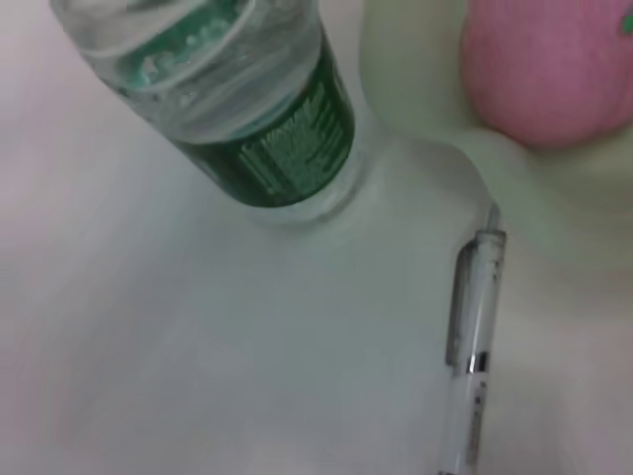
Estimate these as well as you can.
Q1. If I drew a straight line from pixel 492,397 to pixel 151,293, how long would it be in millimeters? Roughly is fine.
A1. about 138 mm

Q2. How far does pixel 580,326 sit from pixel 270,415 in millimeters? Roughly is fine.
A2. about 114 mm

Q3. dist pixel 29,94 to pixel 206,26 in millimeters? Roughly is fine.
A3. about 199 mm

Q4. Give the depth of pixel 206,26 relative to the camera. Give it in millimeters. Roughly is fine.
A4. about 130 mm

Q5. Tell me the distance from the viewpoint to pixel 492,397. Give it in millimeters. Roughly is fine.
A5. about 207 mm

